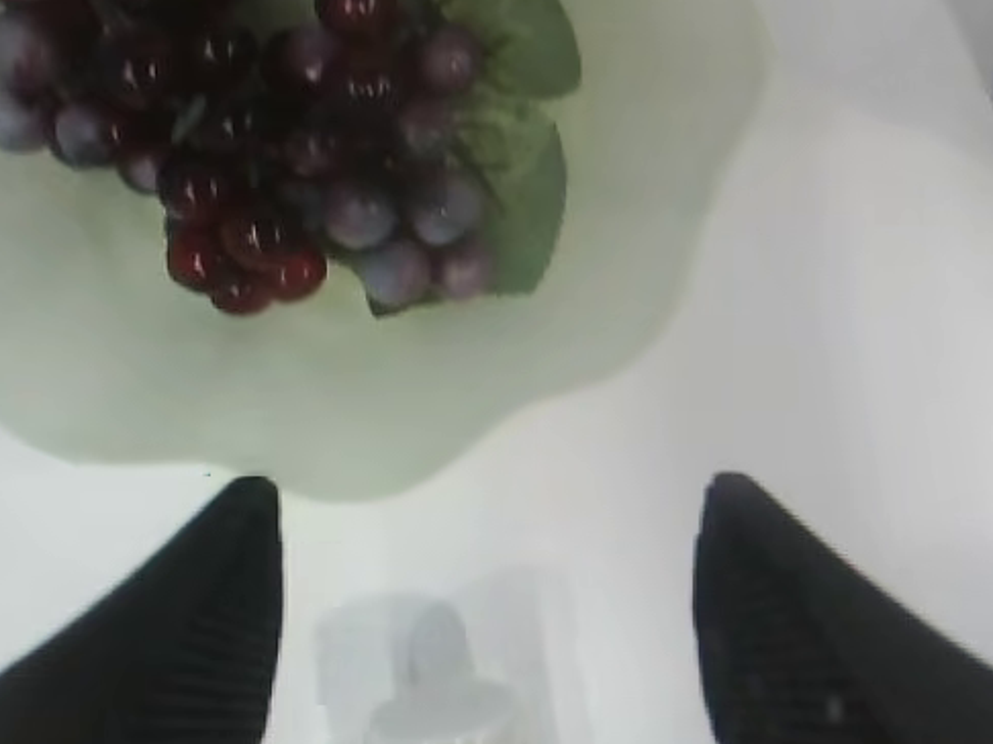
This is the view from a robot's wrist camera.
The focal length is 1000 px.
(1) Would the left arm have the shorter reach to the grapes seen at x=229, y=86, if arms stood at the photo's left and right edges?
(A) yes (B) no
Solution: A
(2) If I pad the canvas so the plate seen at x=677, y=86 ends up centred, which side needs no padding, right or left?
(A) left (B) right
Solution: A
